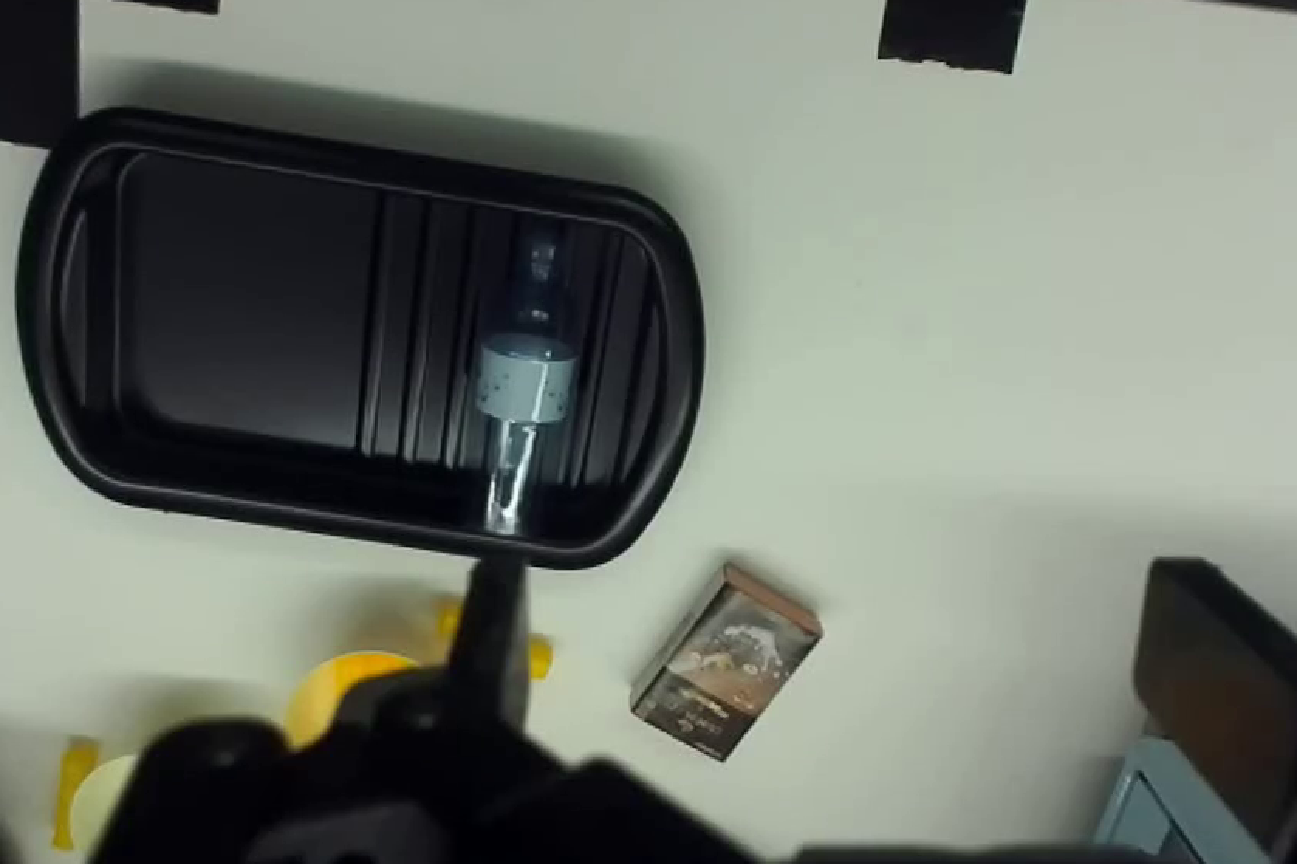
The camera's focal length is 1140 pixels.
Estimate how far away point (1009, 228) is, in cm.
43.1
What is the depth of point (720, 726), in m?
0.49
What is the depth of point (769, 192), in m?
0.43
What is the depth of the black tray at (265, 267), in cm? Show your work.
Physical size ≈ 25.5 cm
Opposite edges: (19, 288), (699, 397)
Apparent size = √((699 - 19)² + (397 - 288)²) = 689 px
Depth = focal length × physical size / apparent size = 1140 × 25.5 / 689 = 42.2 cm
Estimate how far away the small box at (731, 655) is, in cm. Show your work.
Physical size ≈ 7.8 cm
Opposite edges: (671, 734), (779, 594)
Apparent size = √((779 - 671)² + (734 - 594)²) = 177 px
Depth = focal length × physical size / apparent size = 1140 × 7.8 / 177 = 50.2 cm
